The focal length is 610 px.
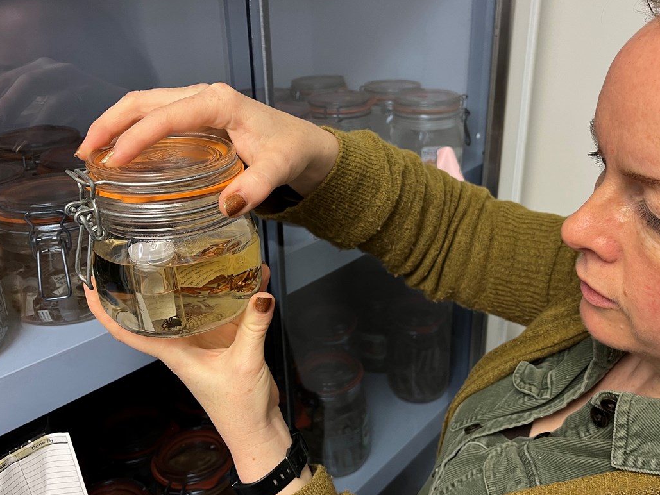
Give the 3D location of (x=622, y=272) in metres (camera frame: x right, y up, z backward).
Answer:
(0.27, -0.02, -0.55)

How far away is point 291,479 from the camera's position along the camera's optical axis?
2.03ft

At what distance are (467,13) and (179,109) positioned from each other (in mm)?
893

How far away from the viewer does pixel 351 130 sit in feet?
3.77

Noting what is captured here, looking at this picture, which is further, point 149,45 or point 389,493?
point 389,493

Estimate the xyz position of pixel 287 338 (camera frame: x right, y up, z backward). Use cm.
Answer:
(-7, -15, -100)

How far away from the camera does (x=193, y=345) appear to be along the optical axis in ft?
1.99

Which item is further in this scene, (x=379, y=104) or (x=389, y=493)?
(x=389, y=493)

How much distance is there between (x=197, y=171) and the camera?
500 millimetres

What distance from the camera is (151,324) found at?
0.54 meters

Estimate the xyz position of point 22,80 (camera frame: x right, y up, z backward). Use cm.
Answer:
(-35, 19, -72)

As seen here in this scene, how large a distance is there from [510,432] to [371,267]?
0.66 meters

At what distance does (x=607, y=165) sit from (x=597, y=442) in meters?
0.28

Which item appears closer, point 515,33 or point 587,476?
point 587,476

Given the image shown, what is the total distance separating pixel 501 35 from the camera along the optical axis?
3.92 feet

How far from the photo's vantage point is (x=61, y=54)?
76cm

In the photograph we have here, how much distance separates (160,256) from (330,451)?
83 cm

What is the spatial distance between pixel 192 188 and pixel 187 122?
76 mm

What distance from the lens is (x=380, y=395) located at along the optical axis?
146 cm

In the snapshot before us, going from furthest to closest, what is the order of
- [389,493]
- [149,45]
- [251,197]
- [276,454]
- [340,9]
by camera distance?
[389,493] → [340,9] → [149,45] → [276,454] → [251,197]

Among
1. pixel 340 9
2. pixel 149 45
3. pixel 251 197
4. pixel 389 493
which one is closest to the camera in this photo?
pixel 251 197

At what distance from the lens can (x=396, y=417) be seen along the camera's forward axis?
1401 millimetres

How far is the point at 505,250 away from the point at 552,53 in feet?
1.91
